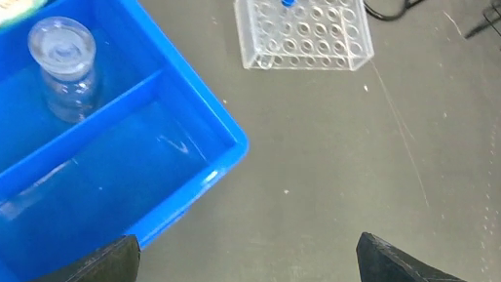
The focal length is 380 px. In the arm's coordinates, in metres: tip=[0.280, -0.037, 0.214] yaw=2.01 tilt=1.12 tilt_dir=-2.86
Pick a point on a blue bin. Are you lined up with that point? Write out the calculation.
Blue bin: pixel (29, 189)
Spot straight below the gripper: (179, 266)
Gap right in the picture: about -0.122 m
Gap up in the picture: about 0.057 m
Picture right, in the arm's axes = (cos(yaw), sin(yaw)) = (cos(2.01), sin(2.01)) = (-0.425, 0.905)
Picture up, in the arm's axes = (-sin(yaw), cos(yaw)) = (-0.905, -0.425)
Move = gap right * picture right + gap up * picture up = -0.122 * (-0.425, 0.905) + 0.057 * (-0.905, -0.425) = (0.000, -0.135) m
New position = tip + move = (0.280, -0.037) + (0.000, -0.135) = (0.280, -0.172) m
Distance to move = sqrt(0.000^2 + (-0.135)^2) = 0.135 m
Lined up (within 0.02 m)? 0.135 >= 0.02, so no
